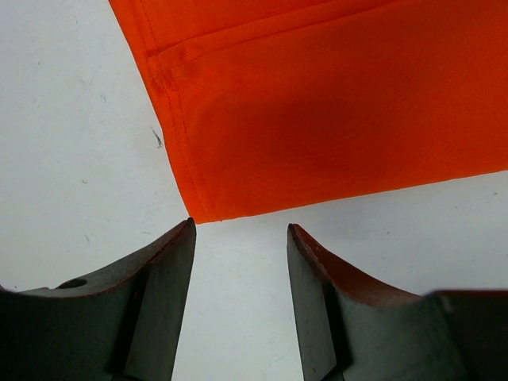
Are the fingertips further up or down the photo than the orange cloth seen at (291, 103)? Down
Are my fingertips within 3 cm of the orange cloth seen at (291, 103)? No
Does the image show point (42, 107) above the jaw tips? Yes
